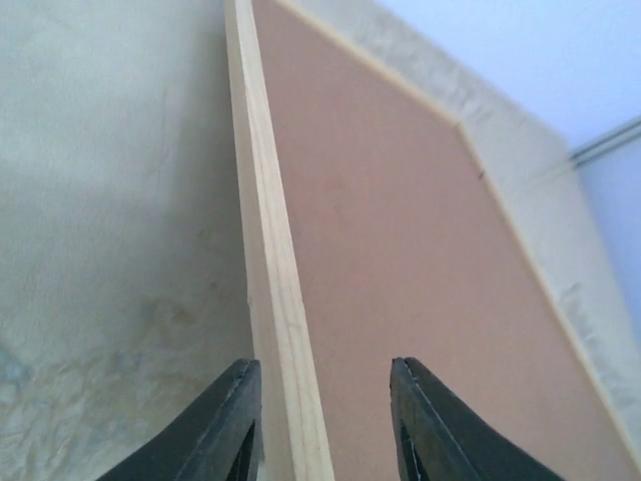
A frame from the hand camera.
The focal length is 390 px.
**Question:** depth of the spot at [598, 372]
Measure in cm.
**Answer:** 49.5 cm.

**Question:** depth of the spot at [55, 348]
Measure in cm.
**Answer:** 19.0 cm.

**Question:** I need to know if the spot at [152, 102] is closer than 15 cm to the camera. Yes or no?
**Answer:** No.

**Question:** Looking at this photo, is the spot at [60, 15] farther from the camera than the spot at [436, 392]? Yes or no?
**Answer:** Yes.

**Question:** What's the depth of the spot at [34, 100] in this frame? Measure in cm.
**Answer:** 22.8 cm.

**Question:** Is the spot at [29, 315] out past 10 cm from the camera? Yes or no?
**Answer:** Yes.

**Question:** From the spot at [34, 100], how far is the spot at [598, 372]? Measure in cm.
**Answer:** 63.8 cm.

